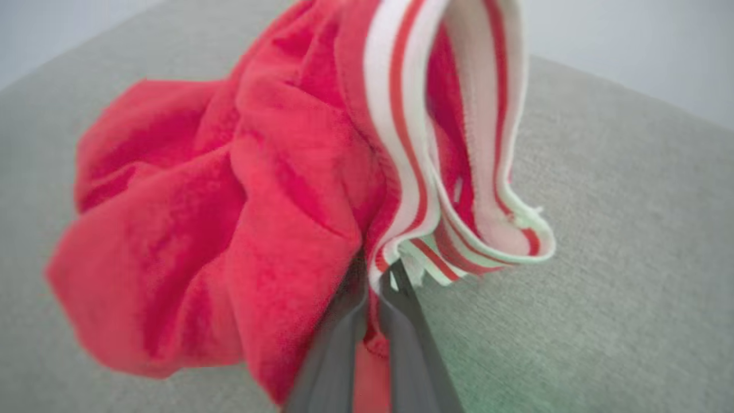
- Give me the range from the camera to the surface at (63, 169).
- 20 centimeters
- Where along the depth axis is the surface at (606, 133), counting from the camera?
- 18 centimeters
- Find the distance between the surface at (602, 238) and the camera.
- 14 centimeters
